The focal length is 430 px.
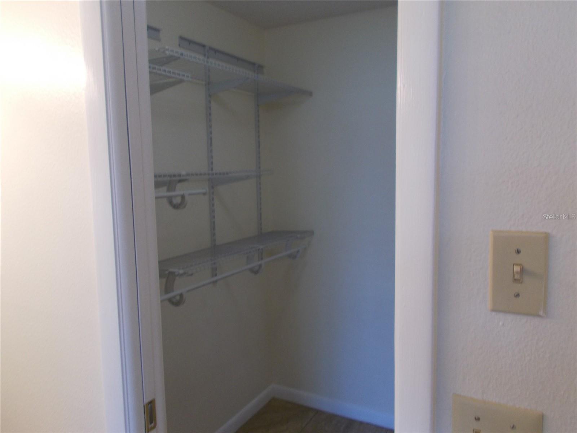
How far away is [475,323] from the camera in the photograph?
0.59 m

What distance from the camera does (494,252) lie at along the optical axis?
57 cm

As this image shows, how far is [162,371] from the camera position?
101 centimetres

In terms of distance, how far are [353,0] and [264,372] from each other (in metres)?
2.31

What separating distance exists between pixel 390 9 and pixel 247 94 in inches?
36.6

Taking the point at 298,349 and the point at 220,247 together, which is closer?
the point at 220,247

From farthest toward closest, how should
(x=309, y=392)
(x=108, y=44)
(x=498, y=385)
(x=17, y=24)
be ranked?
(x=309, y=392) → (x=17, y=24) → (x=108, y=44) → (x=498, y=385)

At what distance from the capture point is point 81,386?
39.7 inches

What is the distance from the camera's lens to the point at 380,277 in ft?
8.25

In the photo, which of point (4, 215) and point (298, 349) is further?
point (298, 349)

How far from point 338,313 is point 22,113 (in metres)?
2.07

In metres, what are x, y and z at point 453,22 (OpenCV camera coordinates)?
(0.22, -0.26, 0.56)

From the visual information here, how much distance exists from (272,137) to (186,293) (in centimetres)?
115

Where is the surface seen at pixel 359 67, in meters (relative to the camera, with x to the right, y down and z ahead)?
(0.41, -0.86, 2.45)

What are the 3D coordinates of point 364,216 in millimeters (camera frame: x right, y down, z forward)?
(451, 1, 2527)

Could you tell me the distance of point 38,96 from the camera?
100cm

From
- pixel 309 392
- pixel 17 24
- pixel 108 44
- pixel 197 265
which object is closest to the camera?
pixel 108 44

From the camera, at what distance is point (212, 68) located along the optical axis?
75.0 inches

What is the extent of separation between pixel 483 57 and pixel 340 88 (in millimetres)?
2045

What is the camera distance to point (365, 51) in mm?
2428

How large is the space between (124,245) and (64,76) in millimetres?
398

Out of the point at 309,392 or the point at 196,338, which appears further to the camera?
the point at 309,392

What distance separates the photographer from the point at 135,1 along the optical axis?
91 cm
